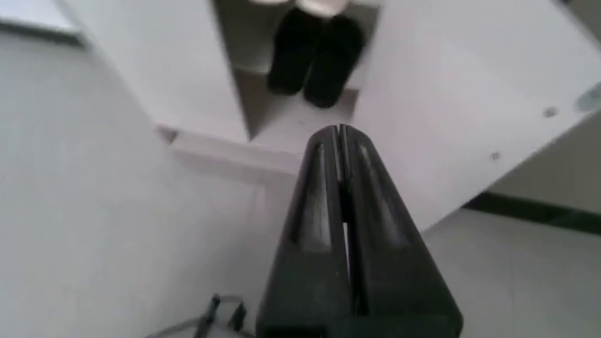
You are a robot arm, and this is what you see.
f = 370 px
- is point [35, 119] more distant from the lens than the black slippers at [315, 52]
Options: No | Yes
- Yes
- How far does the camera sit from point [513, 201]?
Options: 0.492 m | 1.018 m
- 1.018 m
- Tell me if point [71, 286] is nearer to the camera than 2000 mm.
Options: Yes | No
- Yes
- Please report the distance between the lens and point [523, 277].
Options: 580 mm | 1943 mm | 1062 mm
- 1062 mm
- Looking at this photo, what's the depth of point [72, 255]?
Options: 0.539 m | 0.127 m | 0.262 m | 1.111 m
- 1.111 m
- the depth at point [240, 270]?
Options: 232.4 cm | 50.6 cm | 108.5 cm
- 108.5 cm
